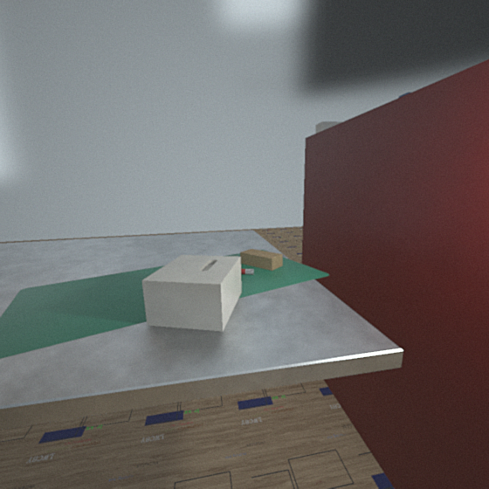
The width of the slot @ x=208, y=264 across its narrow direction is 1.7 cm.
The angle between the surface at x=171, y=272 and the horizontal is 0 deg.
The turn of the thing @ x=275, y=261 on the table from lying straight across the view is 40 deg.
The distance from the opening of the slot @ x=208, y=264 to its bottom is 0.9 cm.
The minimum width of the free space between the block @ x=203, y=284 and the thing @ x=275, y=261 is 15.5 cm.
